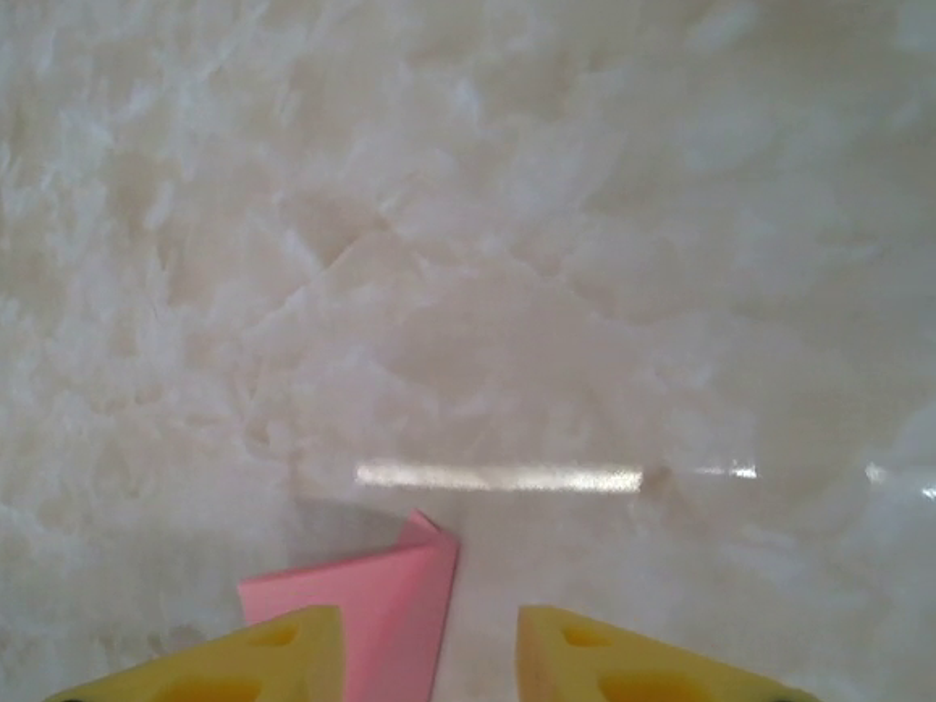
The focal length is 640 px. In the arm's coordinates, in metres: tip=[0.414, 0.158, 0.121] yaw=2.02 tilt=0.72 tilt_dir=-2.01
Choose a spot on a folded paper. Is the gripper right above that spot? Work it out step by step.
Folded paper: at (392, 602)
Going straight down, the gripper lands at: (606, 539)
Offset right in the picture ≈ -0.073 m
Offset up in the picture ≈ -0.026 m
Picture right, in the arm's axes = (cos(yaw), sin(yaw)) = (cos(2.02), sin(2.02)) = (-0.434, 0.901)
Picture up, in the arm's axes = (-sin(yaw), cos(yaw)) = (-0.901, -0.434)
Move = offset right × picture right + offset up × picture up = -0.073 × (-0.434, 0.901) + (-0.026) × (-0.901, -0.434) = (0.055, -0.054) m
Goal = tip + move = (0.414, 0.158) + (0.055, -0.054) = (0.469, 0.104) m
Length of the move = √(0.055² + (-0.054)²) = 0.077 m
Lined up (within 0.02 m)? 0.077 ≥ 0.02, so no
